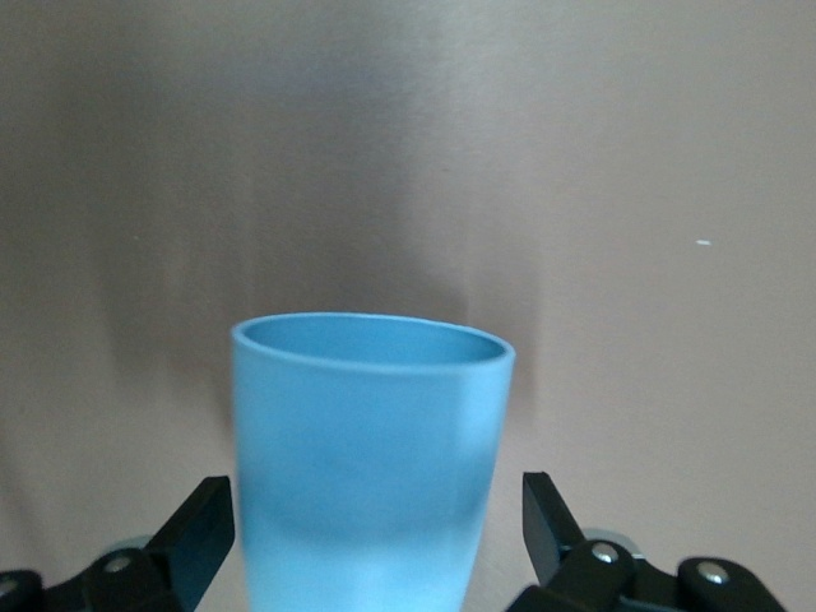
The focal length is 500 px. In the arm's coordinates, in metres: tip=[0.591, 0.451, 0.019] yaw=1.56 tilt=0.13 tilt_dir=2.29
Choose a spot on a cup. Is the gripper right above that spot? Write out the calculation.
Cup: at (370, 415)
Spot straight below the gripper: (378, 487)
Error right in the picture ≈ -0.003 m
Error up in the picture ≈ 0.035 m
Picture right, in the arm's axes = (cos(yaw), sin(yaw)) = (cos(1.56), sin(1.56)) = (0.011, 1.000)
Picture up, in the arm's axes = (-sin(yaw), cos(yaw)) = (-1.000, 0.011)
Move = error right × picture right + error up × picture up = -0.003 × (0.011, 1.000) + 0.035 × (-1.000, 0.011) = (-0.035, -0.003) m
Target = tip + move = (0.591, 0.451) + (-0.035, -0.003) = (0.556, 0.448) m
Distance to move = √((-0.035)² + (-0.003)²) = 0.035 m
Lined up (within 0.02 m)? 0.035 ≥ 0.02, so no
